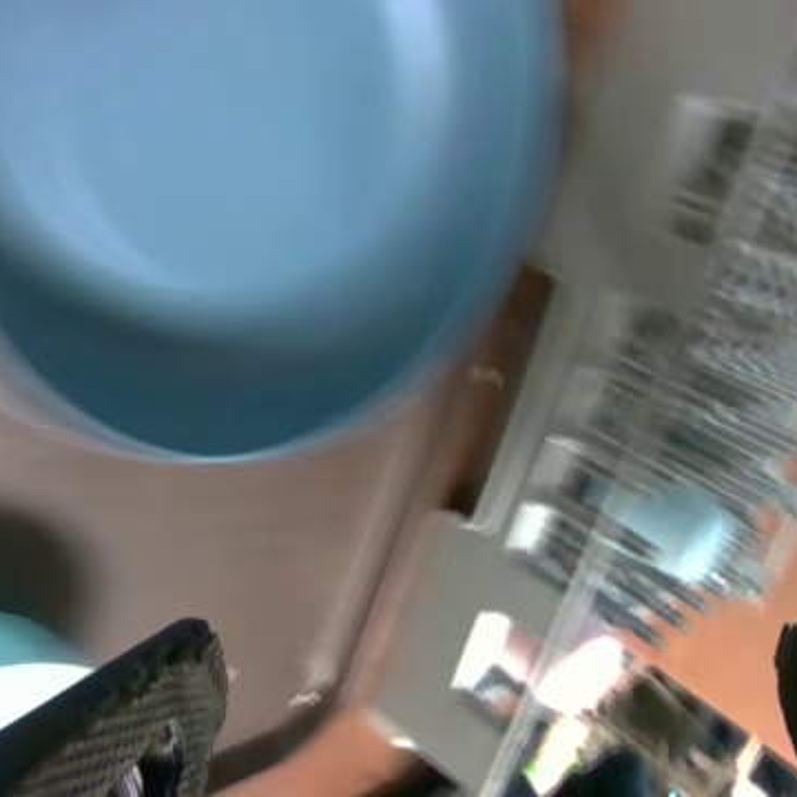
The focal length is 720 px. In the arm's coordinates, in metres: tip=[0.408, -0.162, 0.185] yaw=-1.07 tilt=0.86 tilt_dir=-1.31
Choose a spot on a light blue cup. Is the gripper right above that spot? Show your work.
Light blue cup: pixel (233, 178)
Spot straight below the gripper: (2, 263)
Gap right in the image ≈ 0.077 m
Gap up in the image ≈ 0.000 m
Image right, in the arm's axes = (cos(yaw), sin(yaw)) = (cos(-1.07), sin(-1.07)) = (0.480, -0.877)
Image up, in the arm's axes = (-sin(yaw), cos(yaw)) = (0.877, 0.480)
Move = gap right · image right + gap up · image up = 0.077 · (0.480, -0.877) + 0.000 · (0.877, 0.480) = (0.037, -0.068) m
Target = tip + move = (0.408, -0.162) + (0.037, -0.068) = (0.445, -0.230) m
Distance to move = √(0.037² + (-0.068)²) = 0.077 m
Lined up (within 0.02 m)? 0.077 ≥ 0.02, so no
